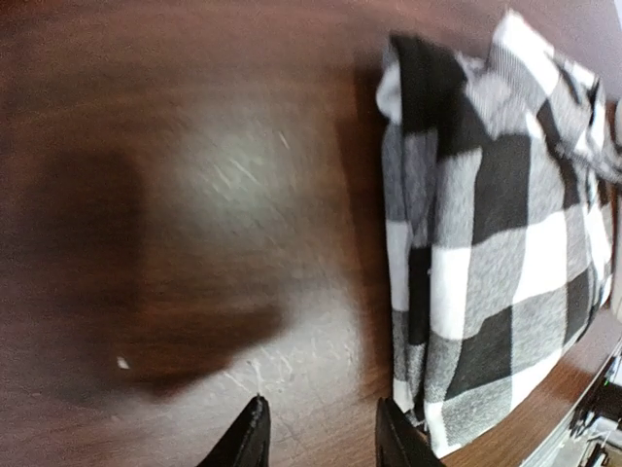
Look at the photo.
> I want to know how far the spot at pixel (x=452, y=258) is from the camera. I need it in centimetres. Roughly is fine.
Approximately 10 centimetres.
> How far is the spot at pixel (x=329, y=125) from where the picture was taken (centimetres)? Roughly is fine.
Approximately 11 centimetres.
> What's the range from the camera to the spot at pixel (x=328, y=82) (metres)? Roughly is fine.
Approximately 0.11 metres.
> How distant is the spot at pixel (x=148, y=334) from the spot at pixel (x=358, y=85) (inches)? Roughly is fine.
Approximately 5 inches.
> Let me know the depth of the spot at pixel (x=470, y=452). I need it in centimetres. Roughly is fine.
Approximately 20 centimetres.
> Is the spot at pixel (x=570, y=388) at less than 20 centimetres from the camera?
No.
